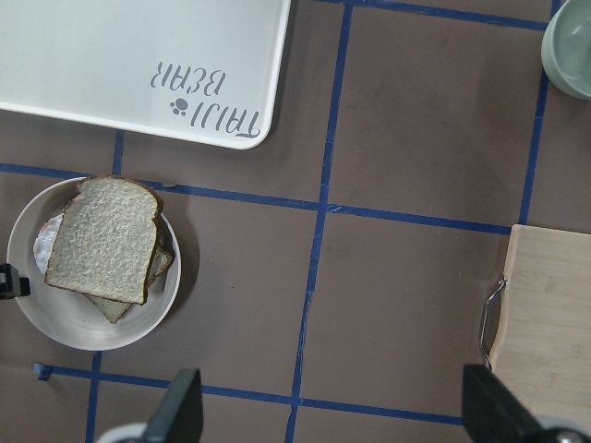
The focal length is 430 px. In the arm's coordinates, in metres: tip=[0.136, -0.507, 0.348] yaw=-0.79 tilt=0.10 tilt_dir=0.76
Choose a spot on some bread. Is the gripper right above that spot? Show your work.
Bread: at (103, 249)
Spot straight below the gripper: (308, 267)
Gap right in the picture ≈ -0.222 m
Gap up in the picture ≈ 0.030 m
Picture right, in the arm's axes = (cos(yaw), sin(yaw)) = (cos(-0.79), sin(-0.79)) = (0.704, -0.710)
Picture up, in the arm's axes = (-sin(yaw), cos(yaw)) = (0.710, 0.704)
Move = gap right × picture right + gap up × picture up = -0.222 × (0.704, -0.710) + 0.030 × (0.710, 0.704) = (-0.135, 0.179) m
New position = tip + move = (0.136, -0.507) + (-0.135, 0.179) = (0.001, -0.328) m
Distance to move = √((-0.135)² + 0.179²) = 0.224 m
Lined up (within 0.02 m)? 0.224 ≥ 0.02, so no
